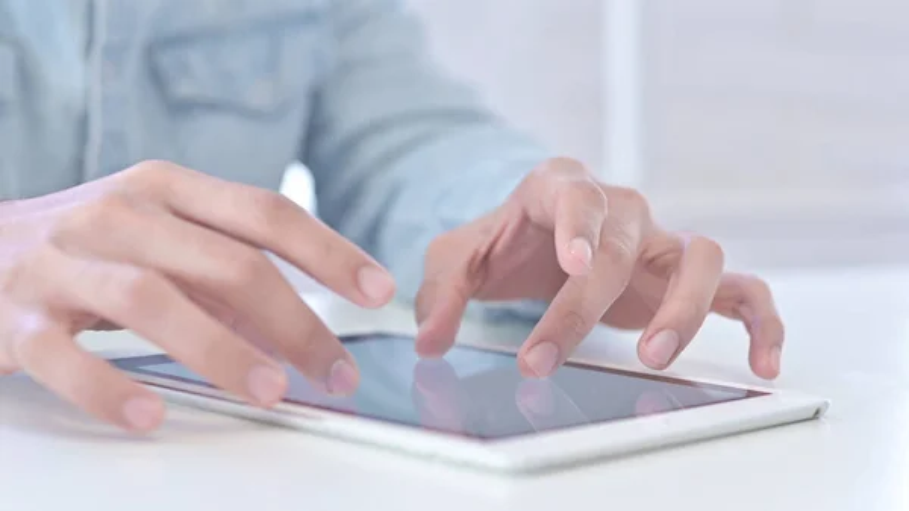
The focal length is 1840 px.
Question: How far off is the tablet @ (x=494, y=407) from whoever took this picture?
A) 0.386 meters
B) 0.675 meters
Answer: B

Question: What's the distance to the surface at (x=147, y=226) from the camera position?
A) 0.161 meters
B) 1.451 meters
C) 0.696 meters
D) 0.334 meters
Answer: C

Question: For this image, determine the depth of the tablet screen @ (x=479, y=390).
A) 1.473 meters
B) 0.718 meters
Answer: B

